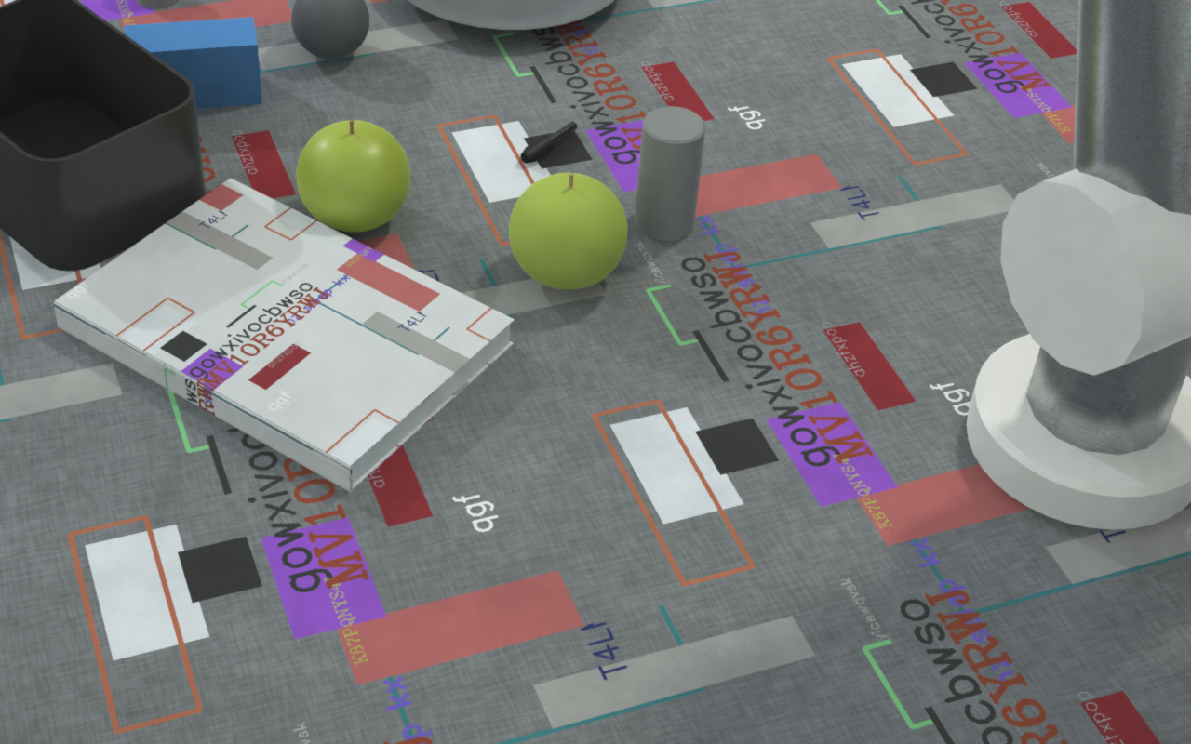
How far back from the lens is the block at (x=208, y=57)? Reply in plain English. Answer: The camera sees the block at (x=208, y=57) at a depth of 1.30 m.
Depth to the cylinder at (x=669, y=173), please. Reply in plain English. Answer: The depth of the cylinder at (x=669, y=173) is 1.21 m.
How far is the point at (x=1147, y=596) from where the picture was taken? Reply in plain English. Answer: The point at (x=1147, y=596) sits 1.04 m from the camera.
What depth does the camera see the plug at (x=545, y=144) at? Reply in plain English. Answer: In camera coordinates, the plug at (x=545, y=144) has a depth of 1.30 m.
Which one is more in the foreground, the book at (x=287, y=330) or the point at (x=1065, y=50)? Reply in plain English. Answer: Between the book at (x=287, y=330) and the point at (x=1065, y=50), the lens is nearest to the book at (x=287, y=330).
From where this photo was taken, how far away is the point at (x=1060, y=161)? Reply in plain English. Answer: Measured from the camera, the point at (x=1060, y=161) is 1.34 m away.
